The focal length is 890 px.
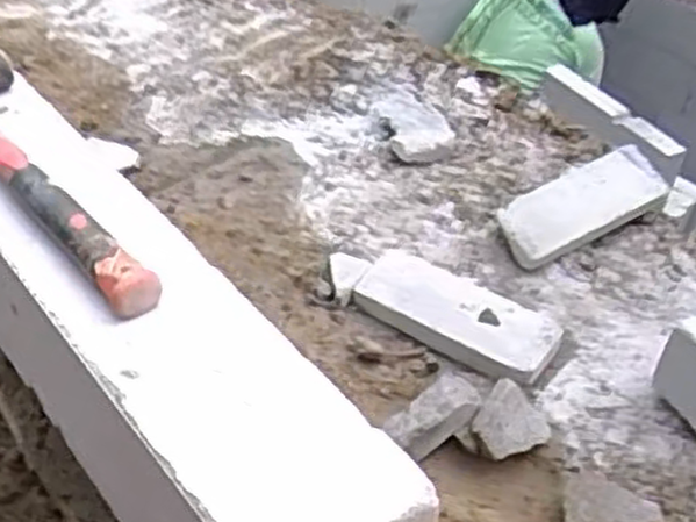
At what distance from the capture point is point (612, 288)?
2.970 feet

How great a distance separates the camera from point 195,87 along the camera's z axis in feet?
3.669

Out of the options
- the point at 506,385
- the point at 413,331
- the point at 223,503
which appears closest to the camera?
the point at 223,503

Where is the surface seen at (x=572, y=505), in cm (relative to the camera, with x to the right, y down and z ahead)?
(17.5, 19.2, 68.5)

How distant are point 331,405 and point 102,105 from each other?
0.745 meters

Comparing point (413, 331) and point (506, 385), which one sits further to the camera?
point (413, 331)

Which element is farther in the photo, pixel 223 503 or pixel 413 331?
pixel 413 331

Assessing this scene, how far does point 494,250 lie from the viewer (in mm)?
923

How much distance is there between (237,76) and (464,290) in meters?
0.469

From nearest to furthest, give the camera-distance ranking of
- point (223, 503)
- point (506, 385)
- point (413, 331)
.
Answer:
point (223, 503) < point (506, 385) < point (413, 331)

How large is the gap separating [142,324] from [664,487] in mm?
444

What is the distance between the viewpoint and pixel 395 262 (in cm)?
87.9

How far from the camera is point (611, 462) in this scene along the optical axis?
722 millimetres

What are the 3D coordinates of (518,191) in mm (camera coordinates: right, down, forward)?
(181, -71, 977)

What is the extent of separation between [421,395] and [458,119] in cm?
43.1

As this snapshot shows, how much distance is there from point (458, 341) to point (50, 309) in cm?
41.7

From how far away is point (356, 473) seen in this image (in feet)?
1.351

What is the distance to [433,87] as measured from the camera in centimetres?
113.4

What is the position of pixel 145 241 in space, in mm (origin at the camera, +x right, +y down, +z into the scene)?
(-126, -11, 551)

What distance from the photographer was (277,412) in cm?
44.4

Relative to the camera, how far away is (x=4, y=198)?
0.565 m

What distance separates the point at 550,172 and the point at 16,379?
23.70 inches

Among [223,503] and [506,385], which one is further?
[506,385]
